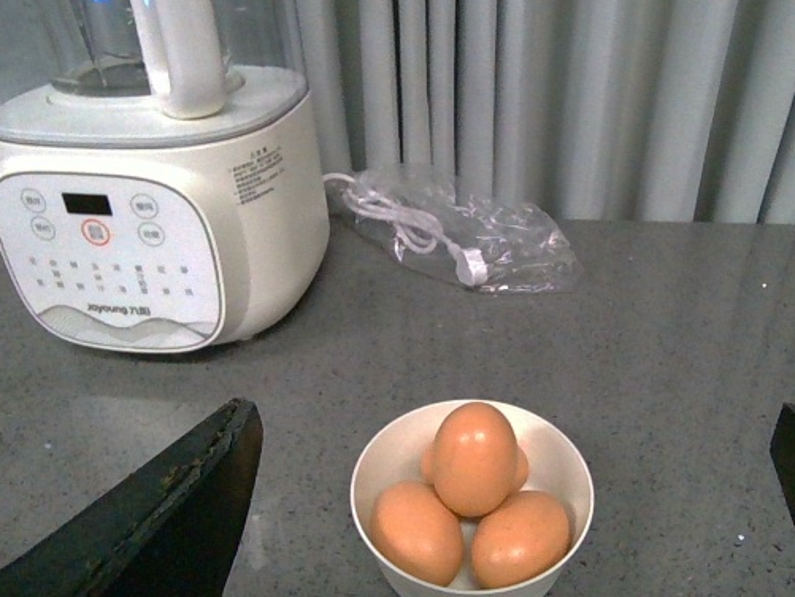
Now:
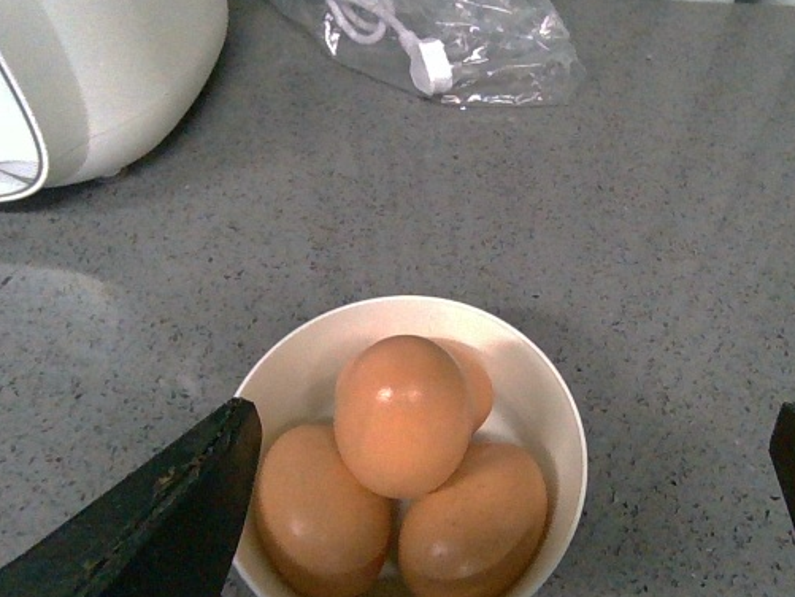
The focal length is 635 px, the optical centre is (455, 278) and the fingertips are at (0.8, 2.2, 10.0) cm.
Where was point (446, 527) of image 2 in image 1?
[502, 530]
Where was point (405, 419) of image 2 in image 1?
[477, 454]
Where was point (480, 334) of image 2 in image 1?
[519, 423]
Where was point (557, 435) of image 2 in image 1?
[576, 491]
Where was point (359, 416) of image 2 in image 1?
[446, 458]
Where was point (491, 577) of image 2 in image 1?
[534, 562]
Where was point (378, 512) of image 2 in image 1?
[457, 529]
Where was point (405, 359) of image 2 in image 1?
[477, 416]
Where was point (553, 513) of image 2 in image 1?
[573, 533]
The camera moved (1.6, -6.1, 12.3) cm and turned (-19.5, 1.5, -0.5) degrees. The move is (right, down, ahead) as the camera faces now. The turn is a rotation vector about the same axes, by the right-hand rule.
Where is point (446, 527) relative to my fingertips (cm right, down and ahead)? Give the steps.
Match in image 1: (502, 530)
Lens distortion: small
Without the rotation = (502, 530) rotated by (19.5, -1.5, 0.5) degrees = (481, 302)
Disparity in y = 302 − 527 = -225 px
Pixels from centre = 302 − 278 = 24 px
Depth = (focal length × move down − pixels from centre × move ahead) / disparity = (635 × (-6.1) − 24 × 12.3) / (-225) = (-3873.5 − 295.2) / (-225) = -4168.7 / (-225) = 18.5 cm
Right of the camera = (x − centre x) × depth / focal length = (446 − 455) × 18.5 / 635 = -0.3 cm
Down from the camera = (y − centre y) × depth / focal length = (527 − 278) × 18.5 / 635 = 7.3 cm
Offset = (right, down, depth) − fingertips = (-0.3, 7.3, 18.5) − (0.8, 2.2, 10.0) = (-1.1, 5.1, 8.5) cm
Between the fingers? no
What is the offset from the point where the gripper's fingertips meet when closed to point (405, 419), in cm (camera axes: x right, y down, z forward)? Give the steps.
Match in image 1: (477, 454)
Lens distortion: small
Without the rotation = (477, 454) rotated by (19.5, -1.5, 0.5) degrees = (459, 234)
Disparity in y = 234 − 419 = -185 px
Pixels from centre = 234 − 278 = -44 px
Depth = (focal length × move down − pixels from centre × move ahead) / disparity = (635 × (-6.1) − (-44) × 12.3) / (-185) = (-3873.5 − (-541.2)) / (-185) = -3332.3 / (-185) = 18.0 cm
Right of the camera = (x − centre x) × depth / focal length = (405 − 455) × 18.0 / 635 = -1.4 cm
Down from the camera = (y − centre y) × depth / focal length = (419 − 278) × 18.0 / 635 = 4.0 cm
Offset = (right, down, depth) − fingertips = (-1.4, 4.0, 18.0) − (0.8, 2.2, 10.0) = (-2.2, 1.8, 8.0) cm
Between the fingers? no
